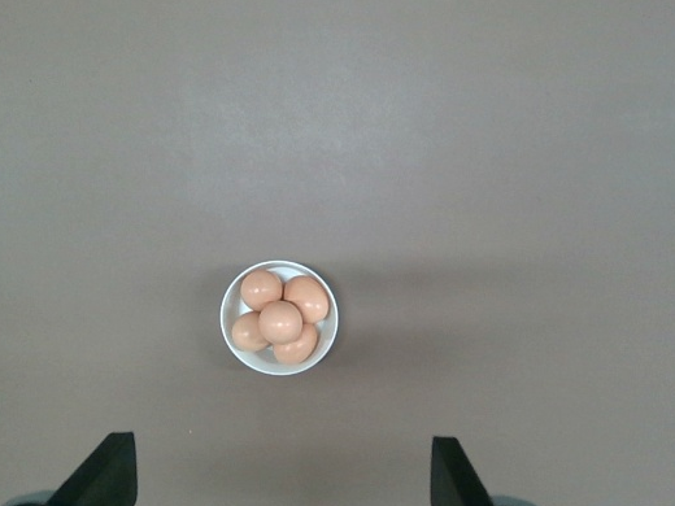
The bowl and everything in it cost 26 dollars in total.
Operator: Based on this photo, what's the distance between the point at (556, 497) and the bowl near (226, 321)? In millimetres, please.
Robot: 434
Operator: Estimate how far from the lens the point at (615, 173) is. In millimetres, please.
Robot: 541
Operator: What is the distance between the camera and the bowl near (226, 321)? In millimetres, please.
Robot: 510
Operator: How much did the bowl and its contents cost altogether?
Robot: They cost 26 dollars in total.
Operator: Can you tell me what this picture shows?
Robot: A small white bowl holding several brown eggs sits on a plain grey-brown surface, with two dark gripper fingers at the bottom edge.
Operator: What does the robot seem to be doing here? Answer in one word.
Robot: Grasping
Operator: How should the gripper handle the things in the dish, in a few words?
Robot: Gently, with a light grip
